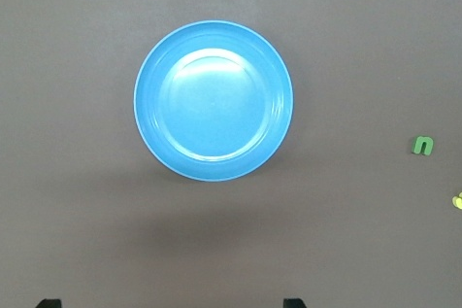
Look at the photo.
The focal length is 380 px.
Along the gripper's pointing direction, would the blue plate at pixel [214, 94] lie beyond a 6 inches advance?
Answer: Yes
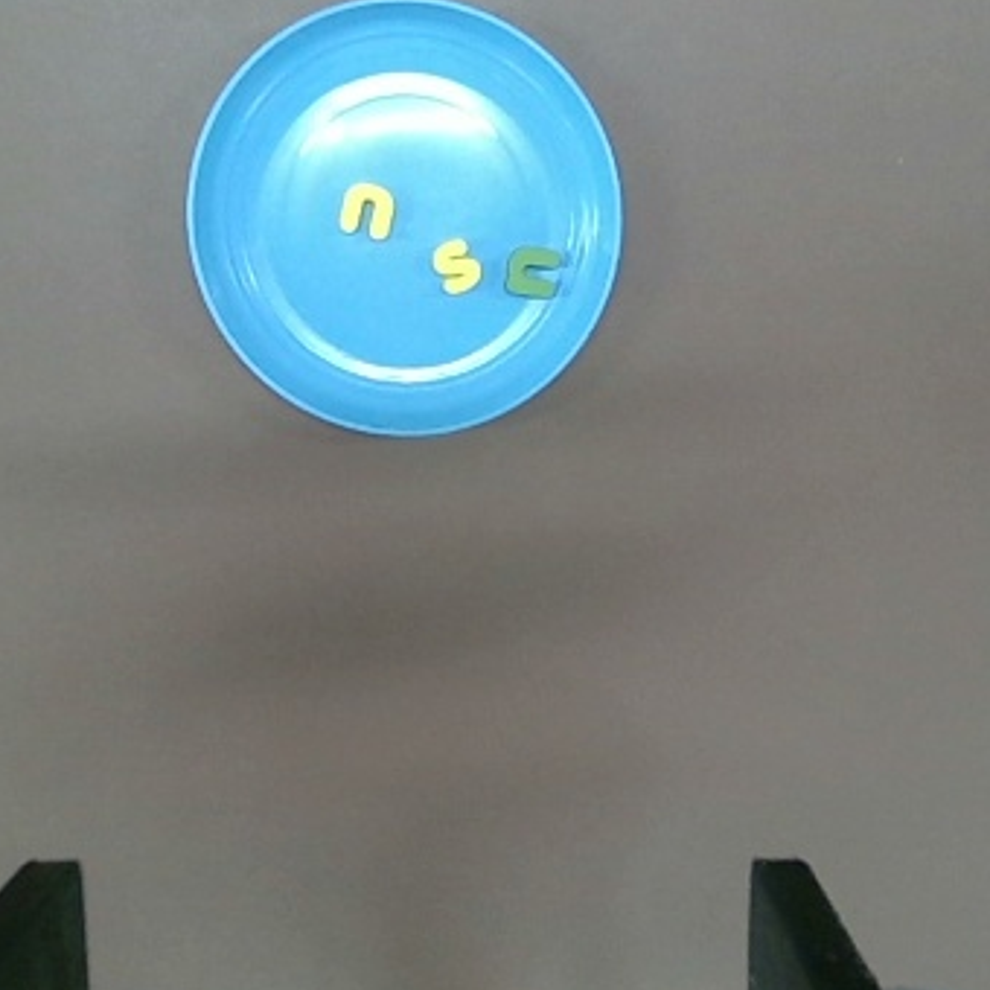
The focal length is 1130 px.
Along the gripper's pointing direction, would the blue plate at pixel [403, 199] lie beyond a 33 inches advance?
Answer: No
